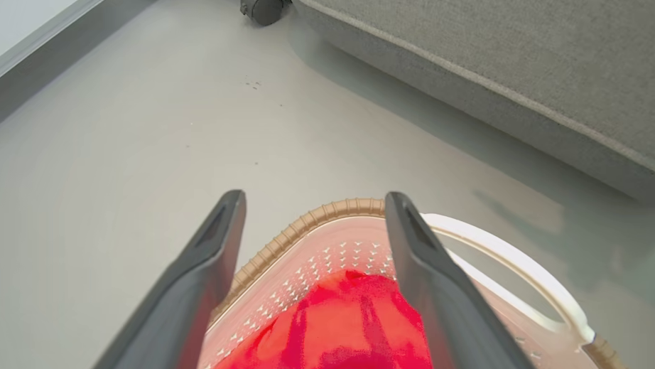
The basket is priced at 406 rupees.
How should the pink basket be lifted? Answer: Keep it level and lift gently.
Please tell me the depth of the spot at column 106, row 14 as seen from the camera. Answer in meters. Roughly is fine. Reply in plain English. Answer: In camera coordinates, the spot at column 106, row 14 has a depth of 0.54 meters.
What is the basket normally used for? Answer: It is used for holding and carrying things.
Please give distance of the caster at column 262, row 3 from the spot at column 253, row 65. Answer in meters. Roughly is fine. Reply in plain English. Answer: From the caster at column 262, row 3 to the spot at column 253, row 65 it is 0.10 meters.
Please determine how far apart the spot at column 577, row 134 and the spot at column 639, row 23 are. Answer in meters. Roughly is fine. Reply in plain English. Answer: Going straight from the spot at column 577, row 134 to the spot at column 639, row 23 covers 0.10 meters.
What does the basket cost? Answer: 406 rupees
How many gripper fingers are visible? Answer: Two gripper fingers.
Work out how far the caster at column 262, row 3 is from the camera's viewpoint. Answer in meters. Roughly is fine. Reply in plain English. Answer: The caster at column 262, row 3 sits 0.50 meters from the camera.
